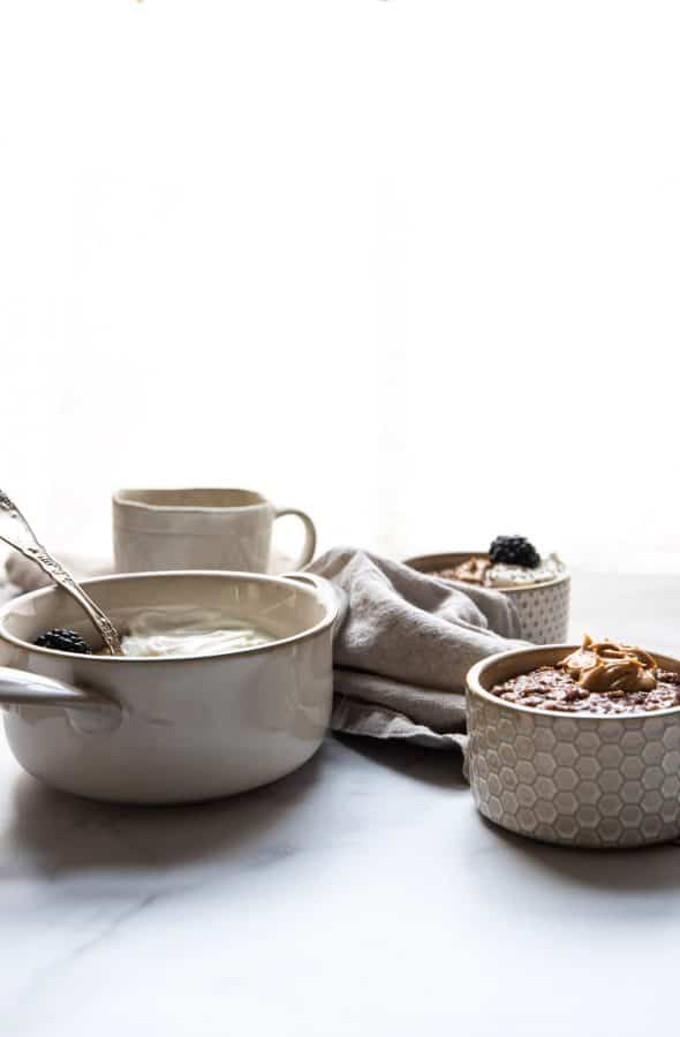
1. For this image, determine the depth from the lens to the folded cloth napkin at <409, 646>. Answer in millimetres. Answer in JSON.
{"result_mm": 1094}
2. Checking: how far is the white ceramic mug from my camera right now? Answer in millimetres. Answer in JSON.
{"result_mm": 1256}
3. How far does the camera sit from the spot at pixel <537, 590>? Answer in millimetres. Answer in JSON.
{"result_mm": 1211}
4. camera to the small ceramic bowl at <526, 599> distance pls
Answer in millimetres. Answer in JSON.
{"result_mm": 1208}
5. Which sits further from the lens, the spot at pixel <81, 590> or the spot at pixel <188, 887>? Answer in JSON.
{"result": "spot at pixel <81, 590>"}
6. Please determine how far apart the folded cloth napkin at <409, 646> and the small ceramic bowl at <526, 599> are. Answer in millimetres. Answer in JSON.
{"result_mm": 141}
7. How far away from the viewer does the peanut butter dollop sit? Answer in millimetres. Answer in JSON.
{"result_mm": 969}
